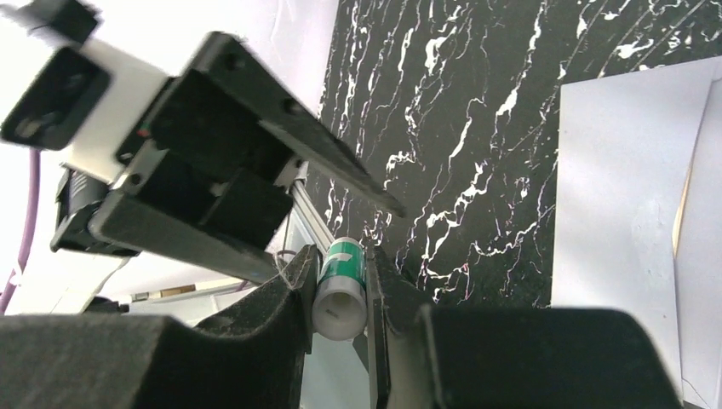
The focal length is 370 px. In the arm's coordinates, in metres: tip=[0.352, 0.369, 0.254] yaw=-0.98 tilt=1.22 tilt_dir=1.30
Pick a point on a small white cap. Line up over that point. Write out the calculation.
Small white cap: pixel (339, 302)
Where the gripper would land: (624, 217)
Gap right in the picture ≈ 0.012 m (as if seen from straight overhead; perspective puts the point's pixel left of the landing spot)
Gap up in the picture ≈ -0.016 m
Picture right, in the arm's axes = (cos(yaw), sin(yaw)) = (cos(-0.98), sin(-0.98)) = (0.557, -0.830)
Picture up, in the arm's axes = (-sin(yaw), cos(yaw)) = (0.830, 0.557)
Move = gap right × picture right + gap up × picture up = 0.012 × (0.557, -0.830) + (-0.016) × (0.830, 0.557) = (-0.007, -0.019) m
Goal = tip + move = (0.352, 0.369) + (-0.007, -0.019) = (0.345, 0.350) m
Distance to move = √((-0.007)² + (-0.019)²) = 0.02025 m
Lined up before the move (within 0.02 m)? 0.02025 ≥ 0.02, so no
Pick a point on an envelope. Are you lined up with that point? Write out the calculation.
Envelope: pixel (633, 115)
Where the gripper would land: (624, 217)
Gap right in the picture ≈ 0.003 m
Gap up in the picture ≈ 0.073 m
Picture right, in the arm's axes = (cos(yaw), sin(yaw)) = (cos(-0.98), sin(-0.98)) = (0.557, -0.830)
Picture up, in the arm's axes = (-sin(yaw), cos(yaw)) = (0.830, 0.557)
Move = gap right × picture right + gap up × picture up = 0.003 × (0.557, -0.830) + 0.073 × (0.830, 0.557) = (0.062, 0.038) m
Goal = tip + move = (0.352, 0.369) + (0.062, 0.038) = (0.414, 0.407) m
Distance to move = √(0.062² + 0.038²) = 0.073 m
Lined up (within 0.02 m)? 0.073 ≥ 0.02, so no
